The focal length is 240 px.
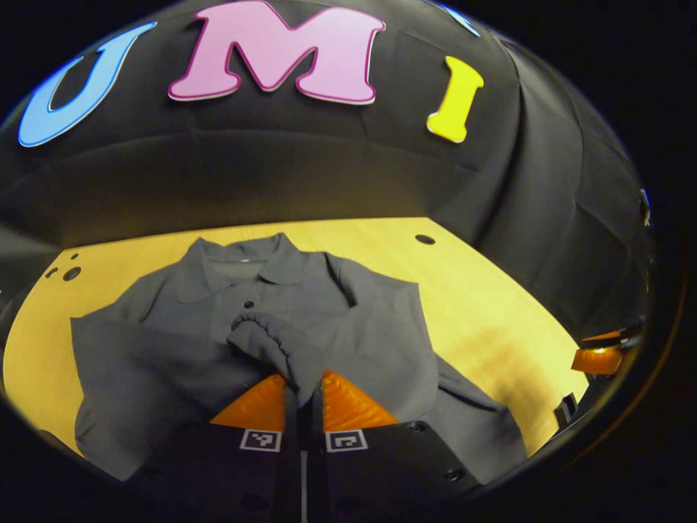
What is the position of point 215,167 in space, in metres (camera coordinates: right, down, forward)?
(-0.235, -0.202, 0.344)

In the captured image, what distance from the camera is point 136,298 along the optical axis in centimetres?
22.4

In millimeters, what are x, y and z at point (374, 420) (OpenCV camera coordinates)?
(16, 78, 79)

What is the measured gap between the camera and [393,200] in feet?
1.95

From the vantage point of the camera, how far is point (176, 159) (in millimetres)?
291

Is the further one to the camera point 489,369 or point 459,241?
point 459,241

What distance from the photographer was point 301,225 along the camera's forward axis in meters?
0.52

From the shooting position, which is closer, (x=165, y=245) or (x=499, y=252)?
(x=165, y=245)

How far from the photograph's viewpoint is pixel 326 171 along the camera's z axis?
45.0 centimetres

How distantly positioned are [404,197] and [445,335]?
0.43 metres

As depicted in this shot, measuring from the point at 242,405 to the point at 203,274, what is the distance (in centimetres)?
28.8

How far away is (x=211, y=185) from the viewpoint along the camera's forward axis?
37.0cm

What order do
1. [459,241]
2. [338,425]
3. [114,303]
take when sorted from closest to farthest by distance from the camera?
[338,425]
[114,303]
[459,241]

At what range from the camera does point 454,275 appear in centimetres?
45.6

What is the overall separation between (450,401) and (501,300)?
313 mm

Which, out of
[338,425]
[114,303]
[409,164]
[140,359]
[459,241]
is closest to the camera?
[338,425]

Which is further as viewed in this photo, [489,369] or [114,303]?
[489,369]

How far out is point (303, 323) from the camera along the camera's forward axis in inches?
10.42

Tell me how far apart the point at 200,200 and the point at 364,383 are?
1.498 feet

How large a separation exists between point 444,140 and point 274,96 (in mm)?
419

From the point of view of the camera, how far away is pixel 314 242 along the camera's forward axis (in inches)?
18.39

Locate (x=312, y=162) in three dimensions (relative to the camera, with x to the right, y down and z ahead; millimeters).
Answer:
(-64, -224, 421)

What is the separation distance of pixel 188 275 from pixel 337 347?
0.845ft
